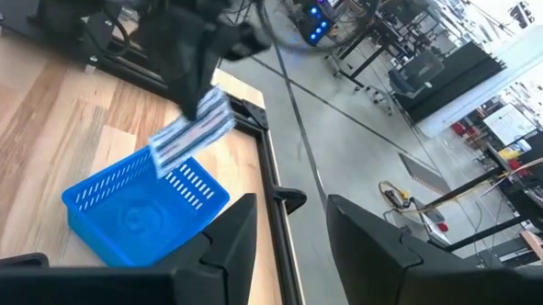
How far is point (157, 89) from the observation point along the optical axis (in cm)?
48.5

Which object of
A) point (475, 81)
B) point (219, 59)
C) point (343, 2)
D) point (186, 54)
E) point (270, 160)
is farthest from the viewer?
point (475, 81)

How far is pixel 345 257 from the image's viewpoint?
3.42 inches

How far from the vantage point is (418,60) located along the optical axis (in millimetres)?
4722

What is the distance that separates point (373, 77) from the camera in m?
5.182

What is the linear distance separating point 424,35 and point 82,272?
5.568 m

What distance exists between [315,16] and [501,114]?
3299 mm

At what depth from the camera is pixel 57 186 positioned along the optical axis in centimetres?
30.7

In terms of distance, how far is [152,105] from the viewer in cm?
47.0

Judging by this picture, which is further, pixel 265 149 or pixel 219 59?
pixel 265 149

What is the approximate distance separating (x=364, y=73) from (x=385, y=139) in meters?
1.393

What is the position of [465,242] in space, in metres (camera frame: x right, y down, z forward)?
(1.767, 0.826, 2.735)

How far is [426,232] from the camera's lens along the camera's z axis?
2.854 metres

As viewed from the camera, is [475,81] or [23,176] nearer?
[23,176]

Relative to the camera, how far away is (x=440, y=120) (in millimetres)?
5093

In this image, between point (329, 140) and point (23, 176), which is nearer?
point (23, 176)

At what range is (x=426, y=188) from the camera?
388.7 centimetres

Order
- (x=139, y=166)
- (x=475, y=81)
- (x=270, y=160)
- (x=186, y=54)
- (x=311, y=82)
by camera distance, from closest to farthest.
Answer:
(x=186, y=54), (x=139, y=166), (x=270, y=160), (x=311, y=82), (x=475, y=81)

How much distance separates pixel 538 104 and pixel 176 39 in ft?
19.337

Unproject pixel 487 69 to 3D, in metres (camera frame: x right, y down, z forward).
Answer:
(3.288, -1.267, 4.588)

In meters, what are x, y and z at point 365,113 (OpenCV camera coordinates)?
(1.315, -0.549, 4.228)

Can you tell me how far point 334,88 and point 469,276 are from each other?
4.157 meters

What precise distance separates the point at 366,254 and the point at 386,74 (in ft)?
18.634
